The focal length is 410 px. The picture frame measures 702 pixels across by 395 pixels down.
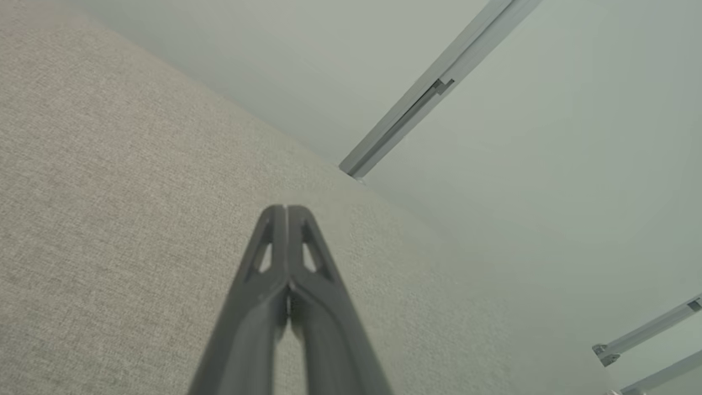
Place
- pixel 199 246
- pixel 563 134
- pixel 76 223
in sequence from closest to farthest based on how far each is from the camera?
pixel 76 223 < pixel 199 246 < pixel 563 134

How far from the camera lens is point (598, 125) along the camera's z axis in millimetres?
897

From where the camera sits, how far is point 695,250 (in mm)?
1135

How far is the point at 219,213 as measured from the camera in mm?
294

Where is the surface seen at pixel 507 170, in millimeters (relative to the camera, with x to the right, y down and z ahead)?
(337, -61, 938)

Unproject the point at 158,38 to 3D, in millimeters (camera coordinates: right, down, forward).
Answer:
(-338, -283, 676)

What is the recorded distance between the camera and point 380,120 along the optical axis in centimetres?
82.9

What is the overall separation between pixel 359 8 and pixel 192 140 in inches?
18.97

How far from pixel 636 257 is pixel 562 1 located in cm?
72.2

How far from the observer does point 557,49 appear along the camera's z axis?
2.600ft

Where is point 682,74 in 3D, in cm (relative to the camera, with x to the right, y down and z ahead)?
(64.2, -24.1, 85.1)

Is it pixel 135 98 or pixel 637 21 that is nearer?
pixel 135 98

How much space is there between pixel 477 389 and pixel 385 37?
0.583 metres

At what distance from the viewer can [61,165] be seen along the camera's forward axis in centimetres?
22.6

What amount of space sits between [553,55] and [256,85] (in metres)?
0.556

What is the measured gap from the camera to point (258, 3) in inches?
26.44

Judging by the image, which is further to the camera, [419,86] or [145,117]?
[419,86]

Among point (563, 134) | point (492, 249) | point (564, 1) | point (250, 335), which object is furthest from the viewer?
point (492, 249)

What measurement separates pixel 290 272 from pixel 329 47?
70.9 centimetres

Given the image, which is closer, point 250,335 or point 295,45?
point 250,335

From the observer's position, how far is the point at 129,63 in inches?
14.50

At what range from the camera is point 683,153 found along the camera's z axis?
95.9 centimetres

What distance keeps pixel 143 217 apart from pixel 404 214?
37.2 centimetres
